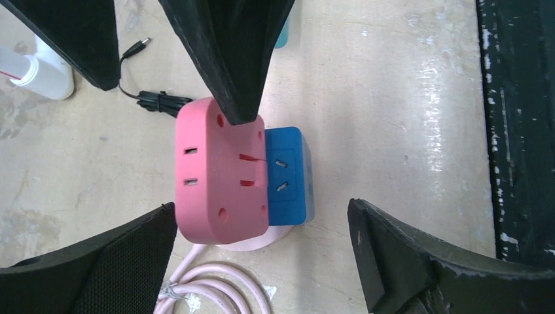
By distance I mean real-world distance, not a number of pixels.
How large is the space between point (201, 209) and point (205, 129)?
0.031 m

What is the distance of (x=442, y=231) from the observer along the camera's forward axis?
0.731 feet

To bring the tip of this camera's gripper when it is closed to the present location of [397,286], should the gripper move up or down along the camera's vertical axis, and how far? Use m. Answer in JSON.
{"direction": "down", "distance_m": 0.018}

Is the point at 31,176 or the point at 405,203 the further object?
the point at 31,176

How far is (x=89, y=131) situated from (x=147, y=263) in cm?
26.3

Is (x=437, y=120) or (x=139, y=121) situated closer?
(x=437, y=120)

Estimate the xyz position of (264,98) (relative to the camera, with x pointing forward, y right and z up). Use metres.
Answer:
(0.274, -0.017, 0.059)

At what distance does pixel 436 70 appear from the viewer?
9.71 inches

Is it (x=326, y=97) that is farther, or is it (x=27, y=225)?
(x=27, y=225)

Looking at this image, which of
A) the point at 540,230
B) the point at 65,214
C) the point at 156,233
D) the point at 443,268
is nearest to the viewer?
the point at 443,268

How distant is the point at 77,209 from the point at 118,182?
55 millimetres

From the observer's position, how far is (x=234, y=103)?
9.5 cm

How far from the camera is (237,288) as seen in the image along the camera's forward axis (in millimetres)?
246

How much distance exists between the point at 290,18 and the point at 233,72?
228 millimetres

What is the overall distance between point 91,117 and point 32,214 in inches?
4.82

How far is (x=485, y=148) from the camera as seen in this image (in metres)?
0.228

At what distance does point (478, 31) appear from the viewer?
0.807 ft

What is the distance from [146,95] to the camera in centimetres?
29.0

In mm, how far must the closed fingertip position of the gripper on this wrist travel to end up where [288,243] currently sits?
109

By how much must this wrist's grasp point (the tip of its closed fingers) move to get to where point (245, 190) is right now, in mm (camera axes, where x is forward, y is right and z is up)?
(-12, -10, 9)

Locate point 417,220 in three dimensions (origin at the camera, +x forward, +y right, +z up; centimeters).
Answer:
(22.8, 11.1, -5.0)

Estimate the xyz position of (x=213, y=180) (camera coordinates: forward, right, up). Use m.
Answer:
(0.114, -0.028, -0.008)

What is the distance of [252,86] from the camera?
0.330 feet

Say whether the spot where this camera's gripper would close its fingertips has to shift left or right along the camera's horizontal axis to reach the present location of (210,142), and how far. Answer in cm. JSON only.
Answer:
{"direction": "left", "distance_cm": 2.1}

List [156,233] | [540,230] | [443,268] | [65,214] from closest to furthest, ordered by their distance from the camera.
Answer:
1. [443,268]
2. [156,233]
3. [540,230]
4. [65,214]

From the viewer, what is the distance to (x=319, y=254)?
238 mm

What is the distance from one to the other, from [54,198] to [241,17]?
12.96 inches
